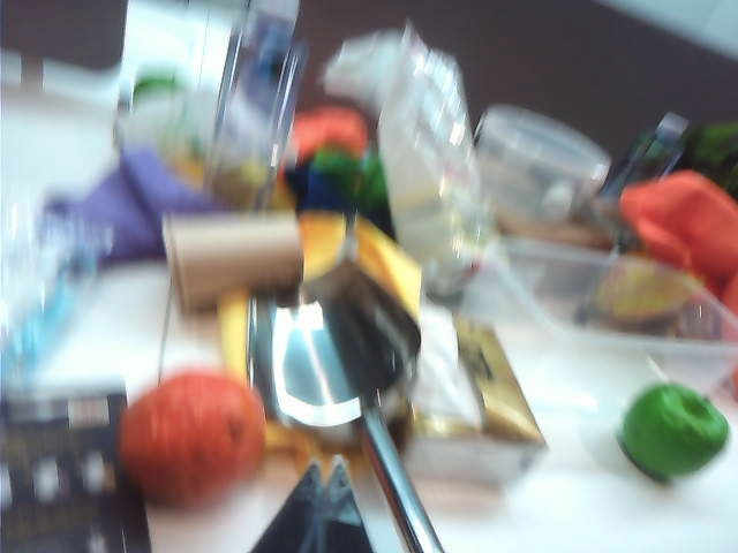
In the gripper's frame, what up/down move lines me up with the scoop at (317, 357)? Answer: 4.9in down
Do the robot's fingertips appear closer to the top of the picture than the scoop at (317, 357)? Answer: no
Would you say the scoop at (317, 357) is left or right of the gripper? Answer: left
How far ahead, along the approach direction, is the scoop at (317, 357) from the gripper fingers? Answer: 8.6in
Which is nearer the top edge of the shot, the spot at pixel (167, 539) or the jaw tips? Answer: the jaw tips
